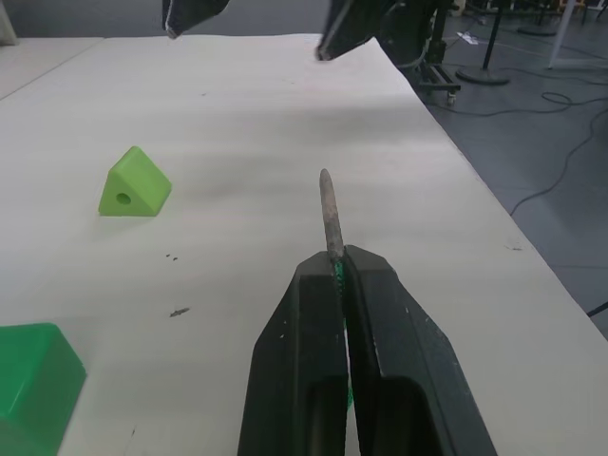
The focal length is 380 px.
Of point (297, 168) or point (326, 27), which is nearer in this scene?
point (326, 27)

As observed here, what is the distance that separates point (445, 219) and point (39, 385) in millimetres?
185

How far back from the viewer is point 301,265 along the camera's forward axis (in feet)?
0.28

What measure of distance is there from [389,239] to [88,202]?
173mm

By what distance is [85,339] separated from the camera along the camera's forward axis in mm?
144

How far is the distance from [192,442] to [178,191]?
14.8 centimetres

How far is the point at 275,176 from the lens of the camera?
0.24 metres

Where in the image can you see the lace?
(328,211)

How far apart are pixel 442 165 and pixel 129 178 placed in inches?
7.49

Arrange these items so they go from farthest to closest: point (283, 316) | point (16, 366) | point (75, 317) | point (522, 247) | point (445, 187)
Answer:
point (445, 187) → point (522, 247) → point (75, 317) → point (16, 366) → point (283, 316)

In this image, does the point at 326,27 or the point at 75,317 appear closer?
the point at 326,27

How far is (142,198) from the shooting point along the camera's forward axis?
198mm

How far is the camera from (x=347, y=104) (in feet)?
1.10

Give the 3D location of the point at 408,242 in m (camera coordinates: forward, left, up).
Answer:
(0.186, -0.052, -0.008)

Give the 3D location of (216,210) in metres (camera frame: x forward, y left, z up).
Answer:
(0.210, 0.049, 0.009)

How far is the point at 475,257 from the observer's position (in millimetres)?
177

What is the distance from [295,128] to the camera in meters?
0.29

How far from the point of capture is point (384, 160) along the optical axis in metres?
0.25
